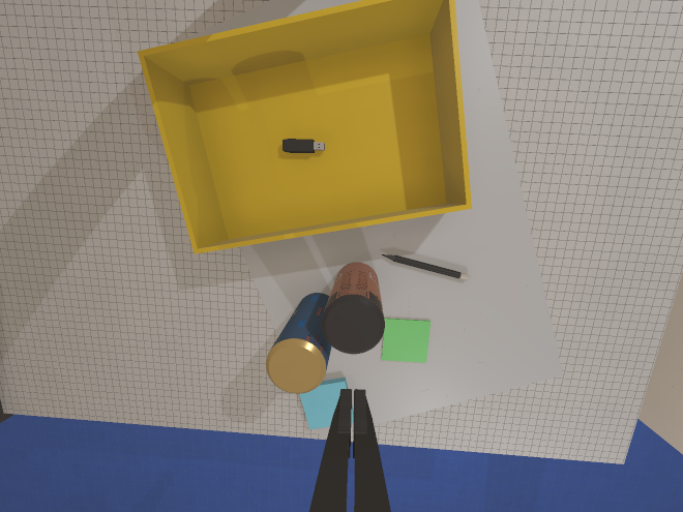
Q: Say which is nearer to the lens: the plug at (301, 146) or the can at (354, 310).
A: The can.
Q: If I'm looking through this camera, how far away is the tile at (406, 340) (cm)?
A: 37.7 centimeters.
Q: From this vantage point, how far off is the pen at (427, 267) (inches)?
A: 13.8 inches.
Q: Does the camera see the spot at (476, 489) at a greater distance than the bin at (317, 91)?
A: Yes.
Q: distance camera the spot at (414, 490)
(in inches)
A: 46.5 inches.
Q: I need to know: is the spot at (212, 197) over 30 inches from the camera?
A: No.
